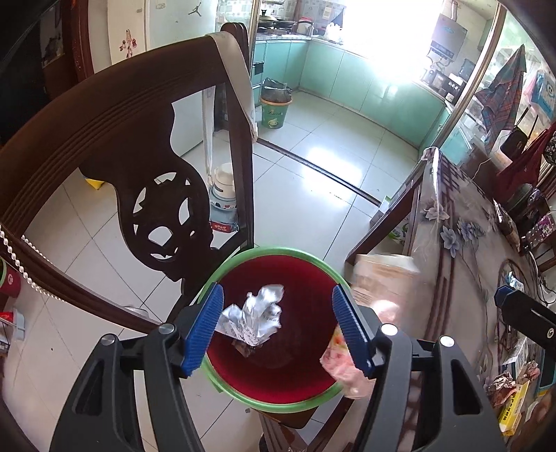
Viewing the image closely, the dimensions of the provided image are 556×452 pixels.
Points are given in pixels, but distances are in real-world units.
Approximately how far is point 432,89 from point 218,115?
7.383 ft

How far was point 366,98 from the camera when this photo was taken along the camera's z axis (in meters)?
1.949

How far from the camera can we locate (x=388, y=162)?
67.09 inches

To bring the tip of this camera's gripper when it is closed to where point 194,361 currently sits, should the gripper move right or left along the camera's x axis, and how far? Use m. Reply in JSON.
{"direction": "left", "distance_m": 0.033}

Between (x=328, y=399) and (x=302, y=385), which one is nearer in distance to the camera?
(x=328, y=399)

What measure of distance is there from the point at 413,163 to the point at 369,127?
643 mm

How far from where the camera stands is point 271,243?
1.102 m

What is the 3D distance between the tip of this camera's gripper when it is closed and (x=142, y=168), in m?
0.223

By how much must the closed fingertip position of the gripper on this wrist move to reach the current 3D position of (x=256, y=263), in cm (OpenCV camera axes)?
(-3.3, 1.1, 20.0)

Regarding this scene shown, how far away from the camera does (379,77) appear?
5.430 ft

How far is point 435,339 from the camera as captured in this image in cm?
20.4

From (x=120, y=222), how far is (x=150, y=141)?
109 millimetres

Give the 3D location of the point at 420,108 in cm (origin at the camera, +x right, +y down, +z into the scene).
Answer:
(155.7, -137.5, 164.9)

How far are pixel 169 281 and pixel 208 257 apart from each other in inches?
25.37

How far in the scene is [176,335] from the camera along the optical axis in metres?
0.071

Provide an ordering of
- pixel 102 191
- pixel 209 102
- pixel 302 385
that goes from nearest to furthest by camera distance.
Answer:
pixel 302 385
pixel 209 102
pixel 102 191

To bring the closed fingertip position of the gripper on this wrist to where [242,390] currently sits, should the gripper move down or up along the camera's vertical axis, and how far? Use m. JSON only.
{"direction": "down", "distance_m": 0.173}

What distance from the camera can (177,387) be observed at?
1.91 inches

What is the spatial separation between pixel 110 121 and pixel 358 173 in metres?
1.621

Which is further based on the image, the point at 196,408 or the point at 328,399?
the point at 196,408

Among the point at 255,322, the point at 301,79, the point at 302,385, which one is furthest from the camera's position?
the point at 301,79

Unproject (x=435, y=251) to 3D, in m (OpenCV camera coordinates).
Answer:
(0.258, 0.029, 0.282)

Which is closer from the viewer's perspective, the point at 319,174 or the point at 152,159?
the point at 152,159

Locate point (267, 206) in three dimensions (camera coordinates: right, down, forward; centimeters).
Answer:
(-6.6, -16.2, 122.2)

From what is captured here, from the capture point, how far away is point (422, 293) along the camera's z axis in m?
0.245

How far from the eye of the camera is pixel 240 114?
307 millimetres

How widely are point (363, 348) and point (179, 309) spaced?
44.3 centimetres
